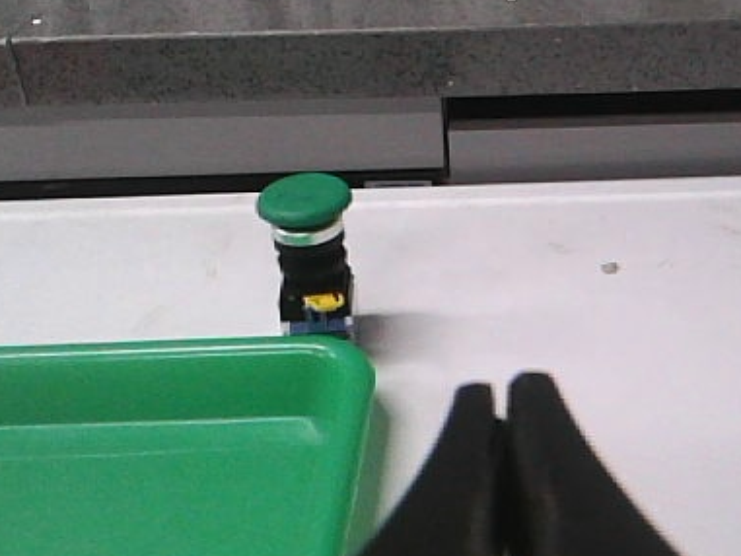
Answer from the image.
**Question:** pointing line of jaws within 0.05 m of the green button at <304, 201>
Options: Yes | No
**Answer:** No

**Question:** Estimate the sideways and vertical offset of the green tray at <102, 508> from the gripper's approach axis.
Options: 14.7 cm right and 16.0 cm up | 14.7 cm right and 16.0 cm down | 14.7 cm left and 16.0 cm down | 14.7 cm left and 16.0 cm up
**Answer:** 14.7 cm left and 16.0 cm down

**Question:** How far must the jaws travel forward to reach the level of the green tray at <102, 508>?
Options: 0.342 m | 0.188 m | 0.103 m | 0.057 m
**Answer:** 0.188 m

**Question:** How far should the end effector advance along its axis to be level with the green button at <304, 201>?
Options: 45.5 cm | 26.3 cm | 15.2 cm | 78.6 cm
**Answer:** 26.3 cm

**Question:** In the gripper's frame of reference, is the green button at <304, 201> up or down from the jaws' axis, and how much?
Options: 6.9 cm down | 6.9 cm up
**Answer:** 6.9 cm down

